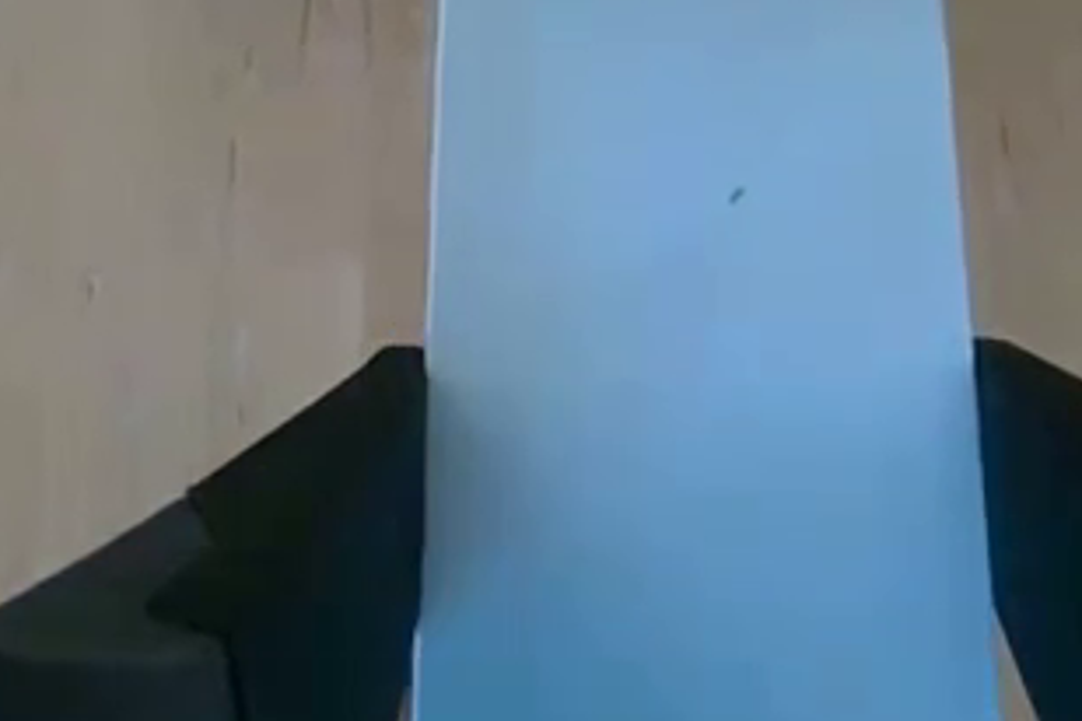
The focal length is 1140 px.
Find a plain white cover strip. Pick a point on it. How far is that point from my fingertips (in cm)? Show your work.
Where the fingertips would meet: pixel (698, 422), depth ≈ 10.9 cm
Plain white cover strip: pixel (691, 295), depth ≈ 10.4 cm
Forward = object depth - fingertip depth = 10.4 - 10.9 = -0.5 cm
Right of the fingertips ≈ -0.1 cm
Down from the fingertips ≈ -1.2 cm
Distance = √(forward² + right² + down²) = √((-0.5)² + (-0.1)² + (-1.2)²) = 1.3 cm
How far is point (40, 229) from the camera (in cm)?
15.8
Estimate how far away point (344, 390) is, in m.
0.092
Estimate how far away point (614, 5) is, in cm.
11.0
